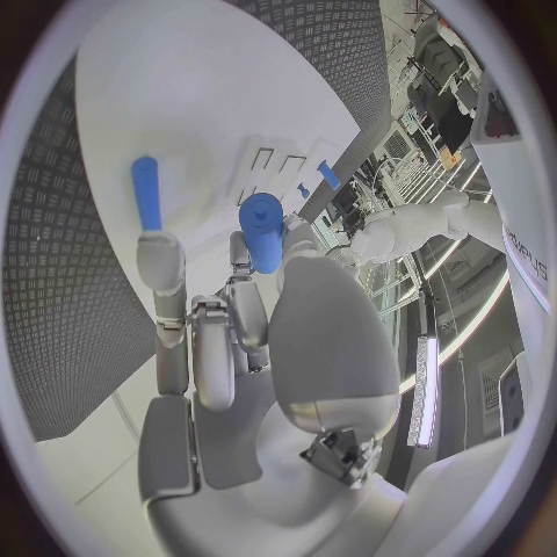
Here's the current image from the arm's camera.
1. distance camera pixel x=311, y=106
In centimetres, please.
11.2 centimetres
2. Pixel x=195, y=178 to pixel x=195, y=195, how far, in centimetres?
1.4 centimetres
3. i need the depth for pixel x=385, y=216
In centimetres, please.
33.8 centimetres
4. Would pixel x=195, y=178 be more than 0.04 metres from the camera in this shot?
Yes
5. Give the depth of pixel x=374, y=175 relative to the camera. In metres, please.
0.612 metres
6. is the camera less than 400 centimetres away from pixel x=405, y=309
Yes
